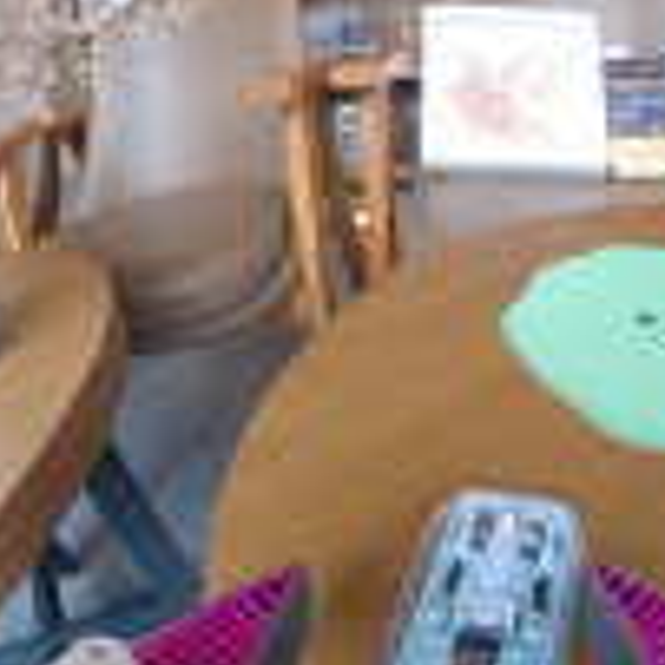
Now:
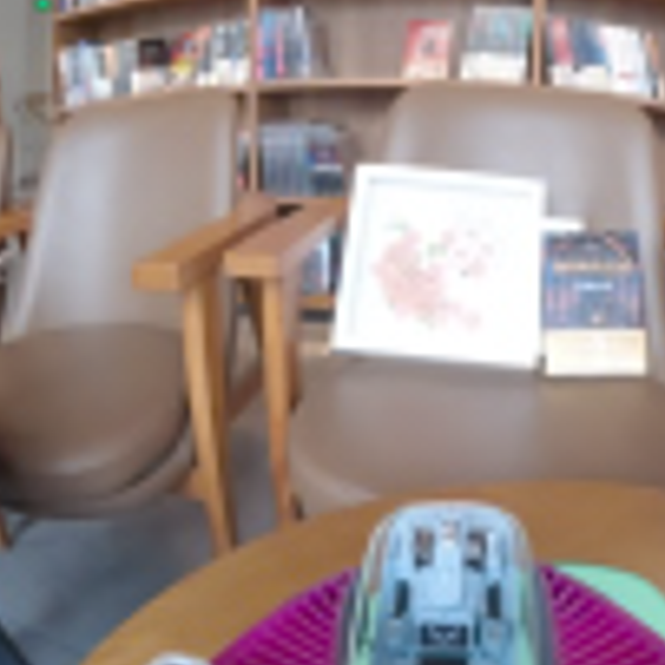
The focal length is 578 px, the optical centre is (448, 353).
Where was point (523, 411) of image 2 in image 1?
[604, 202]
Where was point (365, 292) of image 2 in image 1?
[446, 115]
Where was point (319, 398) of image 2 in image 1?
[419, 202]
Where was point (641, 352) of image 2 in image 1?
out of view
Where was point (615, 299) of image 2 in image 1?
out of view
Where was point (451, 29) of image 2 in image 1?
out of view
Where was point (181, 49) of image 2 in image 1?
out of view
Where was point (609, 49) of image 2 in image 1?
out of view
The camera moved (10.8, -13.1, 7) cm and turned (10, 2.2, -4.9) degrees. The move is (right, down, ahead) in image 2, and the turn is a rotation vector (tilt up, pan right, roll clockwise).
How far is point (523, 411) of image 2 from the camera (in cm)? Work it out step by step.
Match in image 1: (604, 202)
Lens distortion: too large to triangulate
Estimated depth ≈ 71.6 cm
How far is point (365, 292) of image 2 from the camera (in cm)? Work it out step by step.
Match in image 1: (446, 115)
Lens distortion: too large to triangulate
Estimated depth ≈ 82.8 cm
